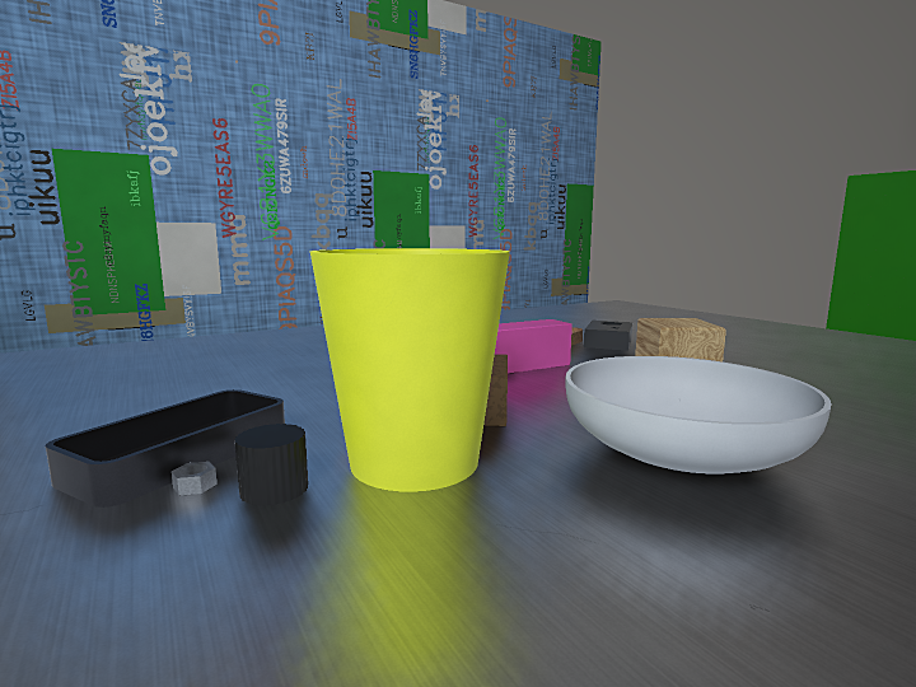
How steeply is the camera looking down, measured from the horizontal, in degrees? About 12 deg.
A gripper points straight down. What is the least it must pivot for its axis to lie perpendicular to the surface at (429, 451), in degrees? About 83 deg.
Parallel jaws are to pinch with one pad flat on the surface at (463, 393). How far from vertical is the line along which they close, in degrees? About 82 deg.
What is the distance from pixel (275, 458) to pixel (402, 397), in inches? About 2.3 inches.
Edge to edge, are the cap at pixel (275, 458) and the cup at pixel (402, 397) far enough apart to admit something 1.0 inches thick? No.
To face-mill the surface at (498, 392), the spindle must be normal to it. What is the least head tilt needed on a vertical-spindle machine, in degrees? About 90 deg.
